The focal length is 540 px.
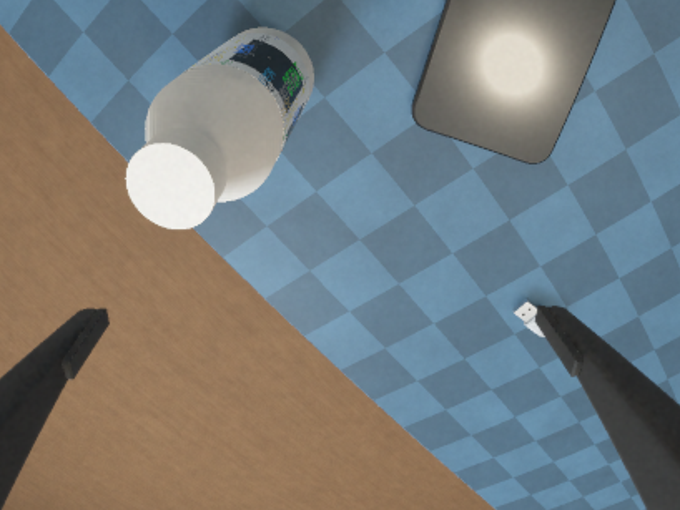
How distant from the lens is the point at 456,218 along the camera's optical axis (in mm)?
299

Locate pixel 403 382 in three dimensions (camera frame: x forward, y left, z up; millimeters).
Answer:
(376, -45, -91)

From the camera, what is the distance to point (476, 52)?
0.238 metres

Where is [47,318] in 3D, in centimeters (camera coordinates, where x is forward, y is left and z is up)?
(161.3, 96.6, -21.3)

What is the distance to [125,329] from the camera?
1586 mm

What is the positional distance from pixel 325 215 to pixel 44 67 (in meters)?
0.188

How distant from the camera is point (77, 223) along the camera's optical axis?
137.9 cm

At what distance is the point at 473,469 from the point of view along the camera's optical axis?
42.9 centimetres

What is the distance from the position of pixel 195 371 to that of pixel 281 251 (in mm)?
1438

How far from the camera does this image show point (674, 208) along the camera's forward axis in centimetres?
27.7

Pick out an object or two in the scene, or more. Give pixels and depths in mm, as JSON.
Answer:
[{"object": "USB stick", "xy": [527, 314], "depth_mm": 322}, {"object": "bottle", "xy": [220, 127], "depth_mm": 170}]

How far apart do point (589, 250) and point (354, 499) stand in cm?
192.6

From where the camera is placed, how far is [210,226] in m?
0.320

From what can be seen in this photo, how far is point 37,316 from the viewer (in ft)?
5.305
